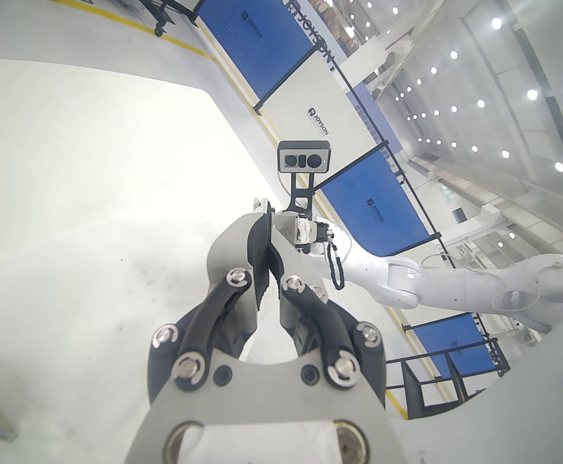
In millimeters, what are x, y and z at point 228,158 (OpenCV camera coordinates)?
(-131, -214, 608)

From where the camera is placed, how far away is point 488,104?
4.269 m

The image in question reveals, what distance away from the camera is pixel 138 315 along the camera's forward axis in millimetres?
265

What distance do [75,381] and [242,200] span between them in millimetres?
464

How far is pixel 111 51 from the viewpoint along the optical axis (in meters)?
1.327

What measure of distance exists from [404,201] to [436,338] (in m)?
2.715

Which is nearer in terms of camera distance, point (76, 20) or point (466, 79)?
point (76, 20)

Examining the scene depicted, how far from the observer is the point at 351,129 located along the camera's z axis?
266.2 centimetres

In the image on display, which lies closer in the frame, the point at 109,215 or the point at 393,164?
the point at 109,215

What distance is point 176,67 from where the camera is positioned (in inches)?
74.13

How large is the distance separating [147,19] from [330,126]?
88.98 inches

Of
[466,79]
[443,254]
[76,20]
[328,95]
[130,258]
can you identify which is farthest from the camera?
[466,79]

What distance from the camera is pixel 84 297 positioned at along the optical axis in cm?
22.9

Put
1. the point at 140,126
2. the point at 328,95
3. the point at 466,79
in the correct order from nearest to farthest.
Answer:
1. the point at 140,126
2. the point at 328,95
3. the point at 466,79

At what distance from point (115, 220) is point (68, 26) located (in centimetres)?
186.1

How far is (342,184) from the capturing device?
3032 mm

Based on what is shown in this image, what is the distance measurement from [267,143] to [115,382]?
2950 millimetres

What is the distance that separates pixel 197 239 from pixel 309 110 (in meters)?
2.896

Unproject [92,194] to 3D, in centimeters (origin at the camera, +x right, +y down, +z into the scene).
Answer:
(-25.2, -5.3, 28.1)

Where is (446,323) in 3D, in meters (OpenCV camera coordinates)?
(2.940, 1.557, 3.412)

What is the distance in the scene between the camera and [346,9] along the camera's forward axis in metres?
5.283

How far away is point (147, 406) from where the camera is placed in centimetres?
23.1

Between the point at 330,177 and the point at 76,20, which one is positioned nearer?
the point at 76,20
